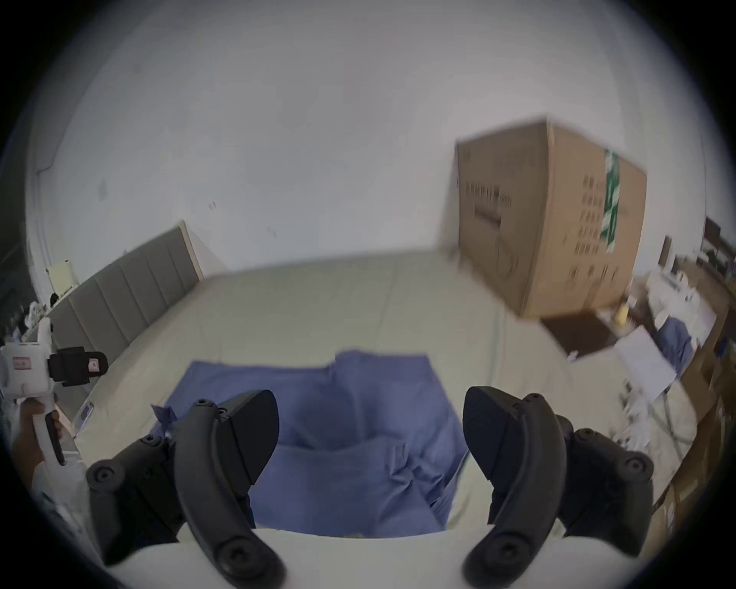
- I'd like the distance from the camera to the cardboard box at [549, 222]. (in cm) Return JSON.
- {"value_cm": 35.8}
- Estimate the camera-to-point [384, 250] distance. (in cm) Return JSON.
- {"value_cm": 105.1}
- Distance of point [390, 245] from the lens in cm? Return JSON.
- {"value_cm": 104.6}
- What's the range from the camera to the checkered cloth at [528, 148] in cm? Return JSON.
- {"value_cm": null}
